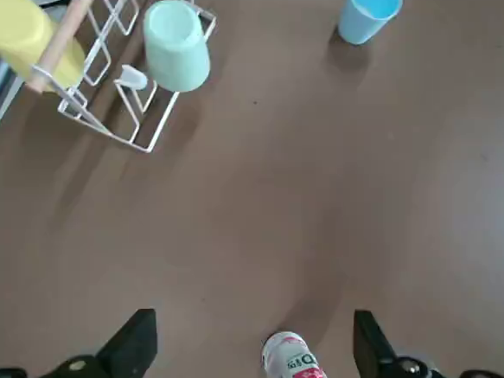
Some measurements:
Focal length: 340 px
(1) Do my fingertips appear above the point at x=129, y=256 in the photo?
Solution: No.
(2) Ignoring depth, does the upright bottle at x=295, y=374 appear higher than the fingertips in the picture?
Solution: No.
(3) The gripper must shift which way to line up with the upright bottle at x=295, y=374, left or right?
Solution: Confirmed: right.
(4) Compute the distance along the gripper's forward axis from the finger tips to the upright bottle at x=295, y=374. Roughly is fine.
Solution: Estimated 0.19 m.
